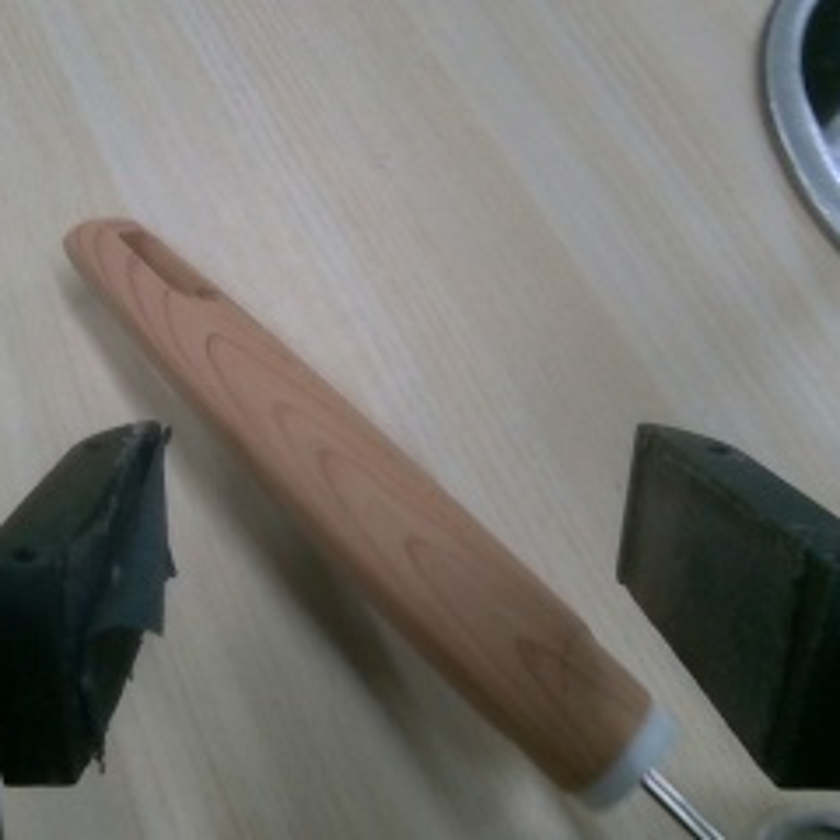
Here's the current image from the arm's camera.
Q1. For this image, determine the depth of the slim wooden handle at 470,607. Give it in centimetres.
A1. Around 10.1cm

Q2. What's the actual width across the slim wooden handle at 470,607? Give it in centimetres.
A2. Around 1.8cm

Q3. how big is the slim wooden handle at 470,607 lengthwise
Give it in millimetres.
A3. Around 119mm

